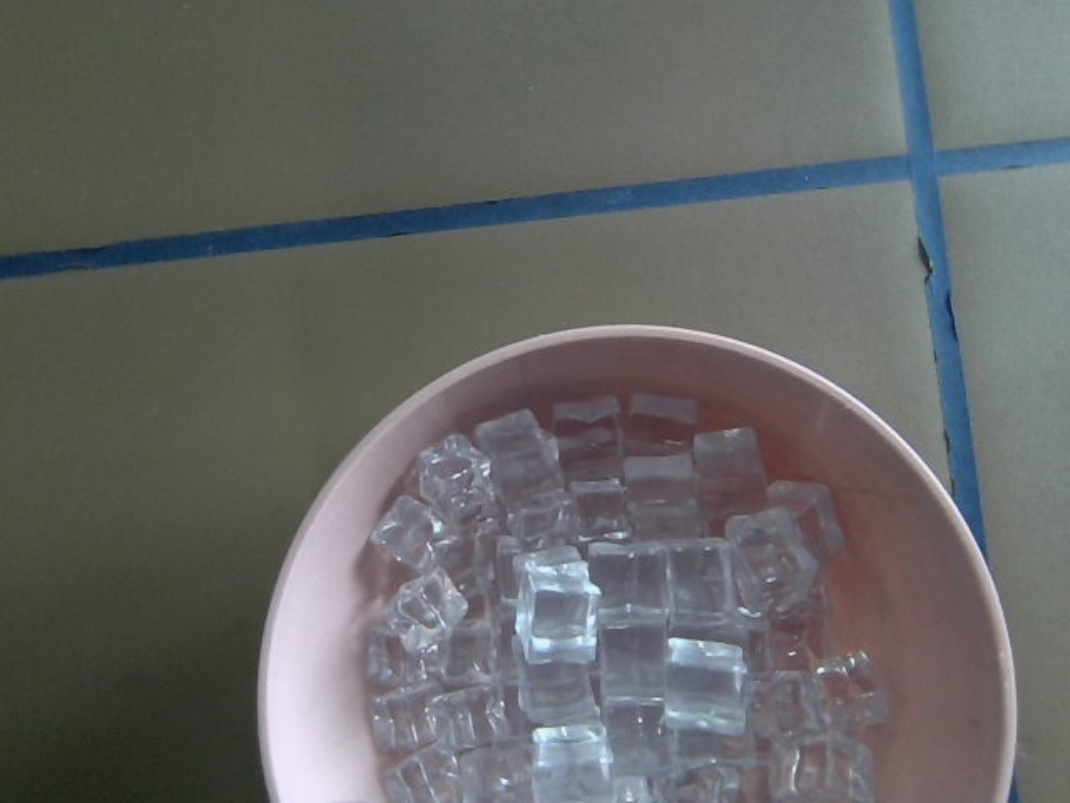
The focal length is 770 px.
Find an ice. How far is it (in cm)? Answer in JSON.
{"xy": [708, 685], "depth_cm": 24.8}
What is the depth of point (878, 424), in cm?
20.8
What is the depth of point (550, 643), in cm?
25.2
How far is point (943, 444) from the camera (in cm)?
30.6
